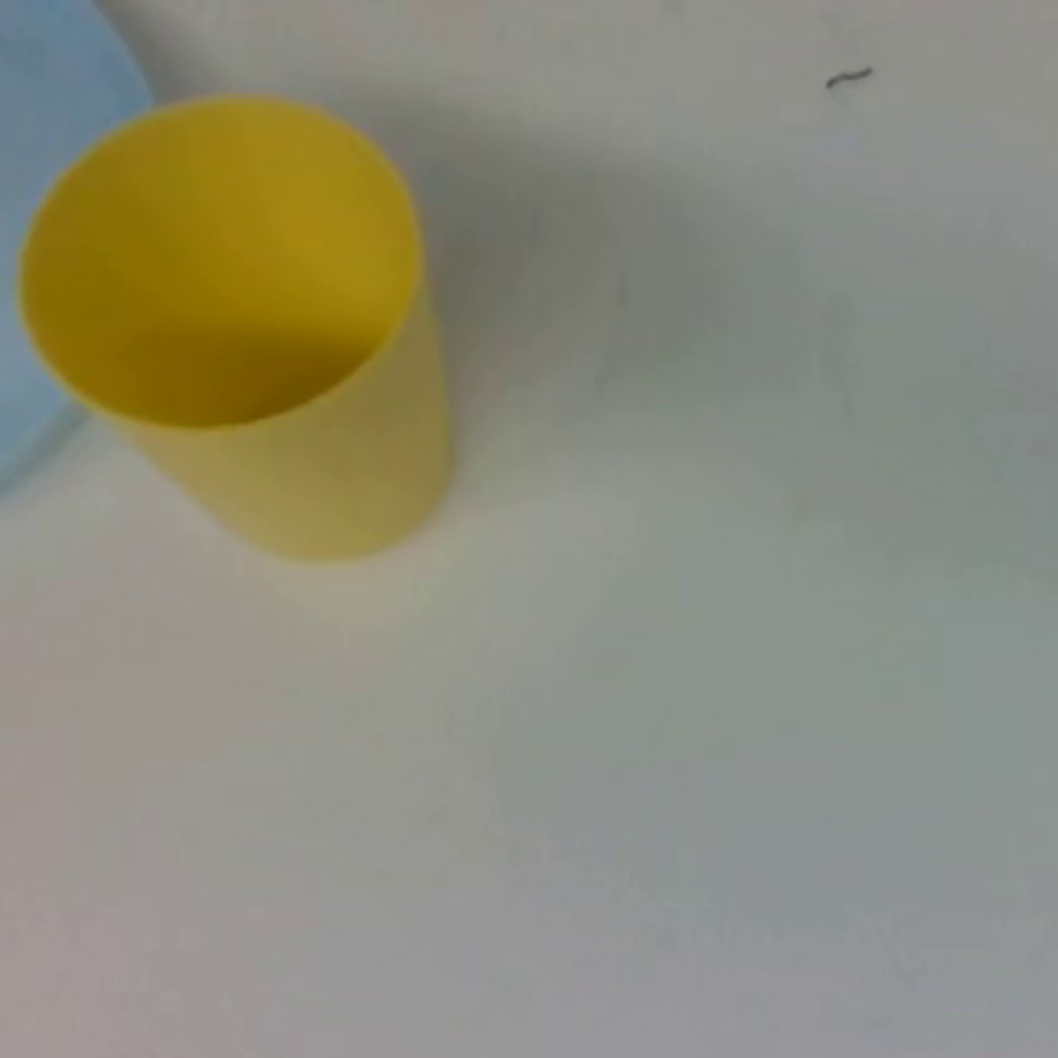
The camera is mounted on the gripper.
[request] Jaw opening for the cup at pixel column 236, row 310?
(a) 6.6 centimeters (b) 10.6 centimeters
[reply] (b) 10.6 centimeters
